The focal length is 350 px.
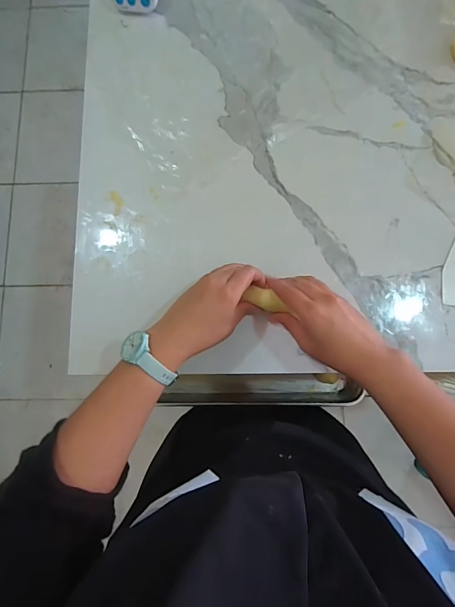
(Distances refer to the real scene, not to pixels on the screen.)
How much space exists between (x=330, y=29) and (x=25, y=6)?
1.559m

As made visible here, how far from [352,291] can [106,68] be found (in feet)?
1.472

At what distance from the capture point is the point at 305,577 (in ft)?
0.585

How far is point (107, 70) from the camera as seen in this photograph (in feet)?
1.532

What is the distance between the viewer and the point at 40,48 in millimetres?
1296

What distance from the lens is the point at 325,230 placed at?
17.55 inches

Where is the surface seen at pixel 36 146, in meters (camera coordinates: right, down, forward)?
(-0.711, -0.585, 1.255)

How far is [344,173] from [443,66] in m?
0.198

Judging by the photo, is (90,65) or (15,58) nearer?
(90,65)

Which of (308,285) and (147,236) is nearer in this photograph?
(308,285)

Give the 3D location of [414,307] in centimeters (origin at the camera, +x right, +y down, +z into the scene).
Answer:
(22.5, 0.4, 43.4)

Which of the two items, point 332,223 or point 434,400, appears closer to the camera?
point 434,400

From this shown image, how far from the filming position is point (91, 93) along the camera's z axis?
1.514ft

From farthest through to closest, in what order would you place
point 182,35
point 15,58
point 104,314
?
1. point 15,58
2. point 182,35
3. point 104,314

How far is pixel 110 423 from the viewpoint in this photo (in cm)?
32.9

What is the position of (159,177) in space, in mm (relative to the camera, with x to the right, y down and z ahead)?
(-90, -167, 455)

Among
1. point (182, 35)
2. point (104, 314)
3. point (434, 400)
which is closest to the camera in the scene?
point (434, 400)

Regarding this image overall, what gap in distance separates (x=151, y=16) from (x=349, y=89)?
11.70 inches

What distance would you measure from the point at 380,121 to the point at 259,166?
0.171 m

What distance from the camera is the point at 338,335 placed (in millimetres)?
345

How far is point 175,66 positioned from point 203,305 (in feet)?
1.160

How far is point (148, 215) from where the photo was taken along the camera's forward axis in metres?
0.451

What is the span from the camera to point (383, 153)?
0.455 meters
